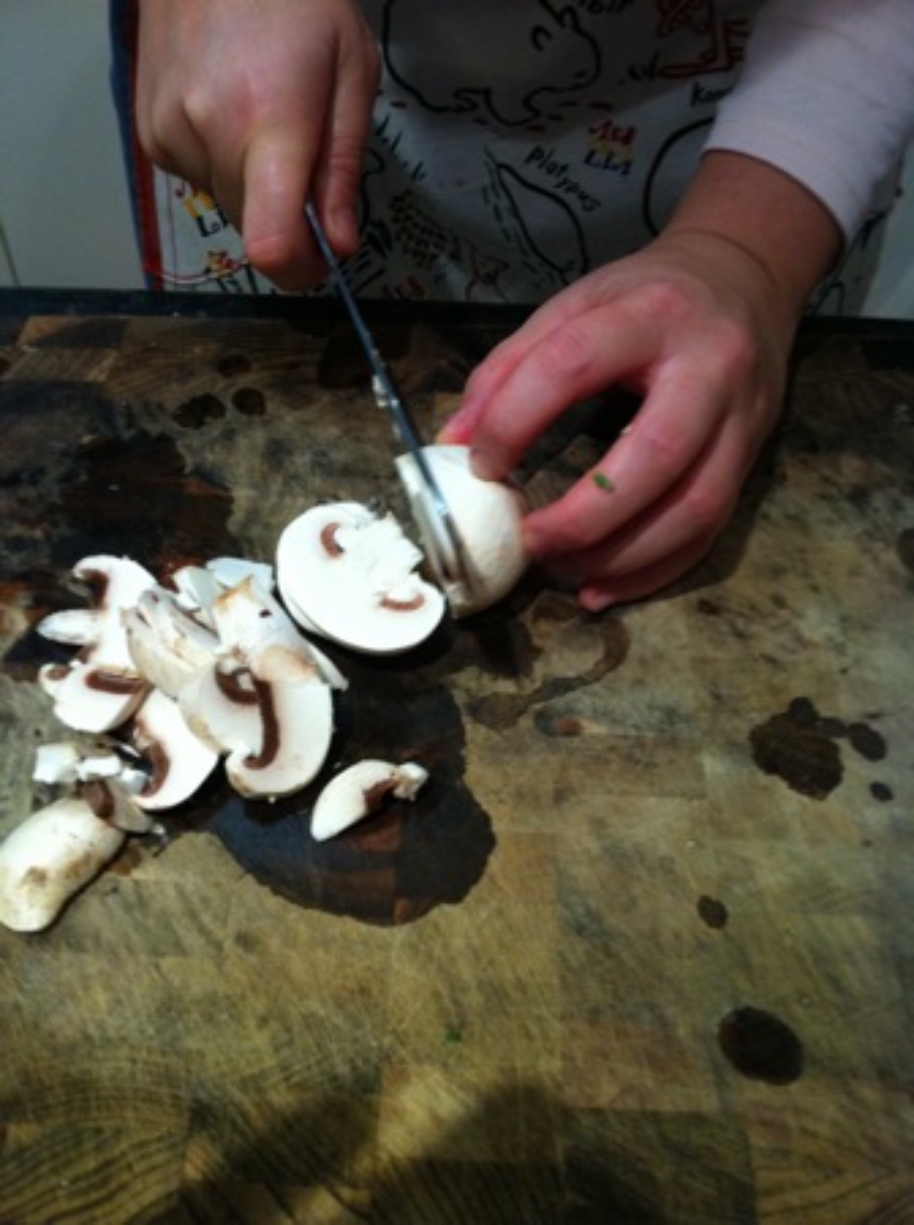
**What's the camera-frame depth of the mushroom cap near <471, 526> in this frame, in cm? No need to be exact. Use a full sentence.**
The mushroom cap near <471, 526> is at a depth of 34cm.

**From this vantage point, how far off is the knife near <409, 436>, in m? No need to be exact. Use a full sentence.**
In this image, the depth of the knife near <409, 436> is roughly 0.34m.

